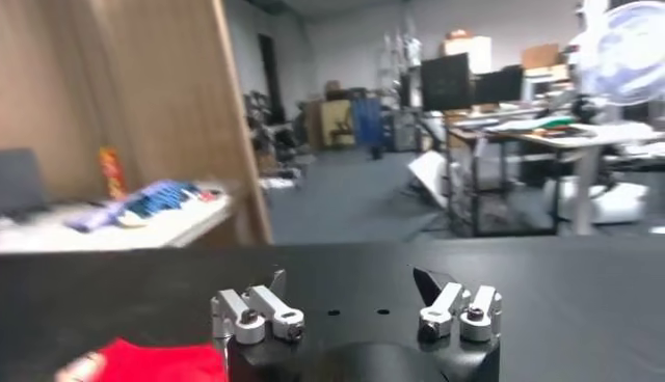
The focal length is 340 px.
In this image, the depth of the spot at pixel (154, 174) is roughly 1.612 meters.
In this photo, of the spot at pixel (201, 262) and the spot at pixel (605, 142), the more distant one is the spot at pixel (605, 142).
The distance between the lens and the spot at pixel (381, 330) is 0.430 meters.
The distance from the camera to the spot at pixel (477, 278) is 0.505 meters.
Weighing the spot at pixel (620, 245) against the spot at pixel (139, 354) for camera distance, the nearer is the spot at pixel (139, 354).
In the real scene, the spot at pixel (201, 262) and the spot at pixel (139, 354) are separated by 0.344 meters, point to point.
